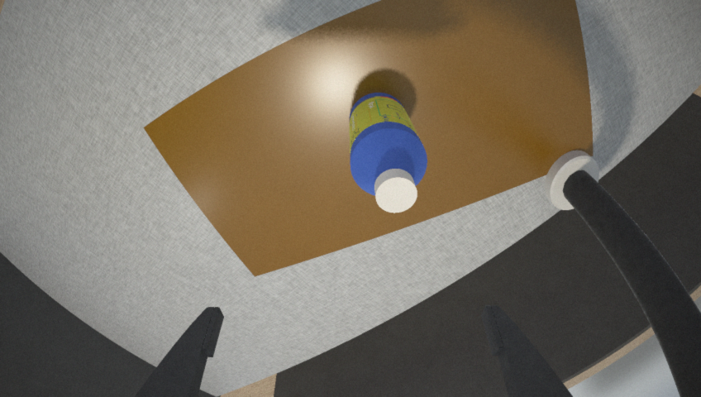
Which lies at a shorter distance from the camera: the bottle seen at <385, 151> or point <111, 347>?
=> I'd say the bottle seen at <385, 151>.
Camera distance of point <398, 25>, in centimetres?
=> It's roughly 30.7 centimetres from the lens.
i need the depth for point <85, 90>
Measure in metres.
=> 0.325 metres or so.
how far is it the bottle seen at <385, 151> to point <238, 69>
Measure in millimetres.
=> 199 millimetres or so.
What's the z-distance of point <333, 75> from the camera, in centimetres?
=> It's about 33.7 centimetres away.
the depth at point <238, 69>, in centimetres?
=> The camera is 32.9 centimetres from point <238, 69>.
